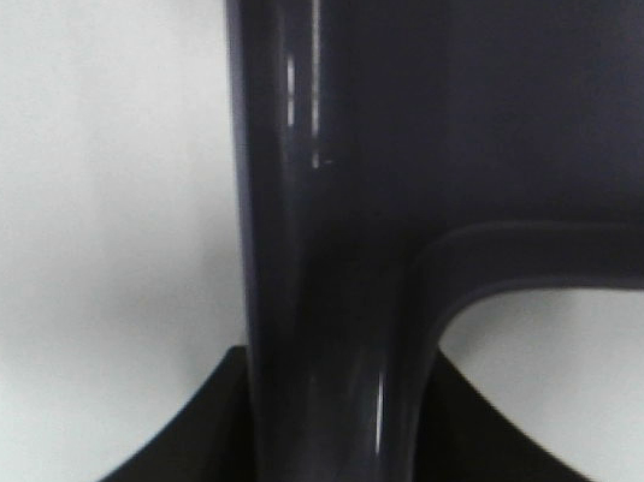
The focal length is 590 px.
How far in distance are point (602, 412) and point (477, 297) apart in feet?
0.120

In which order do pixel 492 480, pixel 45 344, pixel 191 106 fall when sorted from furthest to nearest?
pixel 45 344
pixel 191 106
pixel 492 480

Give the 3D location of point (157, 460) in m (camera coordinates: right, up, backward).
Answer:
(-0.021, -0.028, -0.078)

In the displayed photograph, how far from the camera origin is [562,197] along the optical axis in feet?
0.368

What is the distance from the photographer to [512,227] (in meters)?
0.113

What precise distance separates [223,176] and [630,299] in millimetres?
80

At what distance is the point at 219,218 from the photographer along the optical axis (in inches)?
4.33

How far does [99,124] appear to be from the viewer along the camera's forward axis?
0.102 m

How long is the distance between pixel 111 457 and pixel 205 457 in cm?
6.6

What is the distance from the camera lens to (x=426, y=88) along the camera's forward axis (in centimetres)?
10.7

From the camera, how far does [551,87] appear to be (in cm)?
10.7

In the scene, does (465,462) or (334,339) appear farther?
(334,339)

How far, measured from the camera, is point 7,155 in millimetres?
105

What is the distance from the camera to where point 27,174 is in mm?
107

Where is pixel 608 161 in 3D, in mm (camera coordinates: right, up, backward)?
(53, 15, -110)

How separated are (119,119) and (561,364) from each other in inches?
3.74

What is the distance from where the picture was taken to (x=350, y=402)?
122 millimetres

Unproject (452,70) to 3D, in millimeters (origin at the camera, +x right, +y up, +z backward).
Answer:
(23, 31, -106)

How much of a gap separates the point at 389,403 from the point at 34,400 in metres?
0.075

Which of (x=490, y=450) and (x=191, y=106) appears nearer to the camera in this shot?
(x=490, y=450)

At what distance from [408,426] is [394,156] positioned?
0.175 ft

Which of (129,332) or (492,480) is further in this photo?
(129,332)

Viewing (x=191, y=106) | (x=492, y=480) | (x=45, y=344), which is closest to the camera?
(x=492, y=480)
